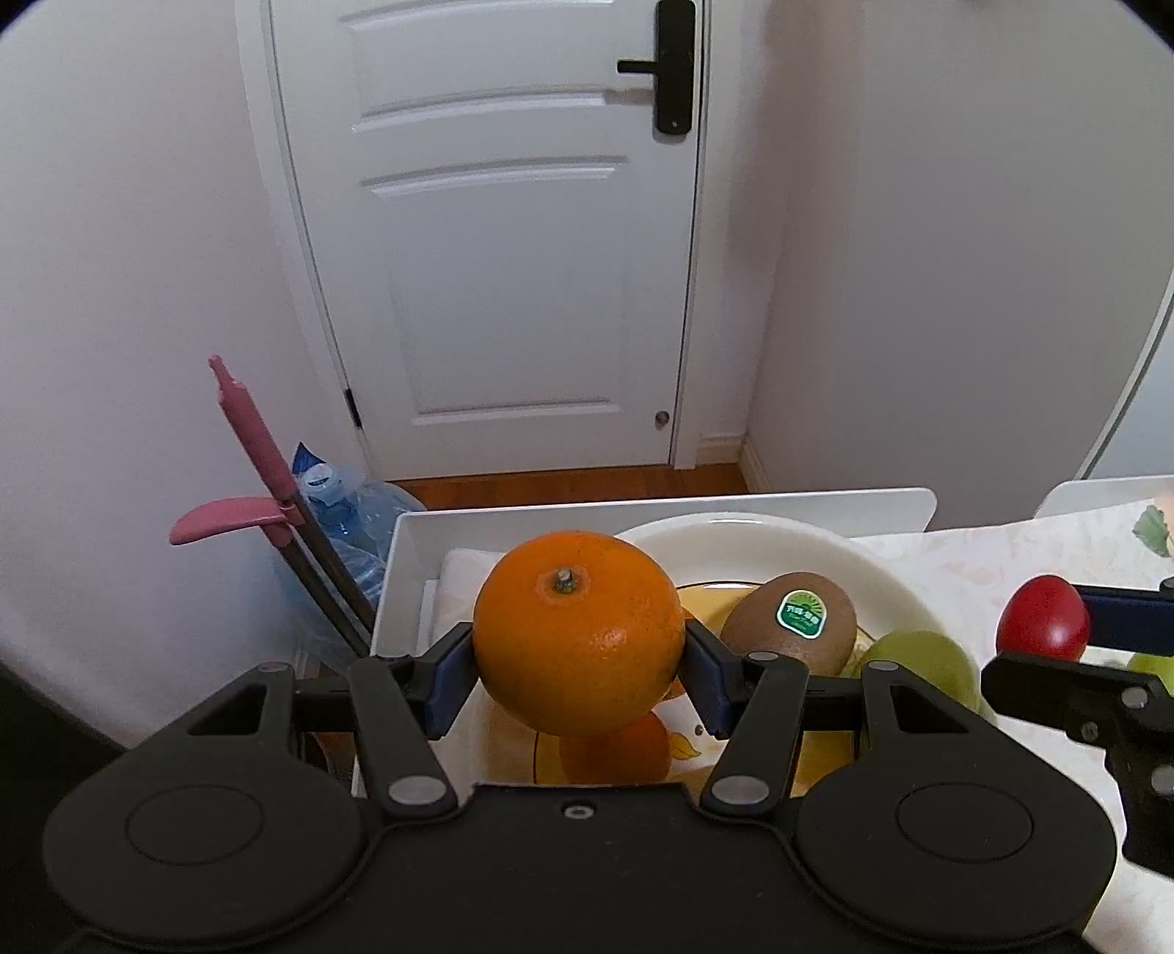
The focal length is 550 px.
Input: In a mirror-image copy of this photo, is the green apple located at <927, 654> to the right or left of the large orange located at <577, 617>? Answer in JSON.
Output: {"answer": "left"}
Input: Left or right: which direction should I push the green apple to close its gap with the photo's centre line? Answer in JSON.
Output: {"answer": "left"}
